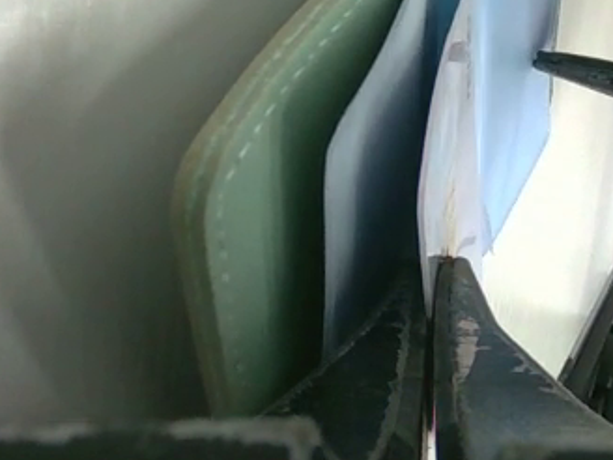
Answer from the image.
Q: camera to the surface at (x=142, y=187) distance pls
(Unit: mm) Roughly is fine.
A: Its depth is about 88 millimetres.
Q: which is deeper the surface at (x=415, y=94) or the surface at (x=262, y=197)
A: Looks like the surface at (x=415, y=94).
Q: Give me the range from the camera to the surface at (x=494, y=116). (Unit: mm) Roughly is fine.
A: About 165 millimetres from the camera.
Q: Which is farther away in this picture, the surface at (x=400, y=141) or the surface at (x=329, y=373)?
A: The surface at (x=400, y=141), by depth.
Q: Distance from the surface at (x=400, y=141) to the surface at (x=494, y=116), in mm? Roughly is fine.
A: Looks like 45 millimetres.
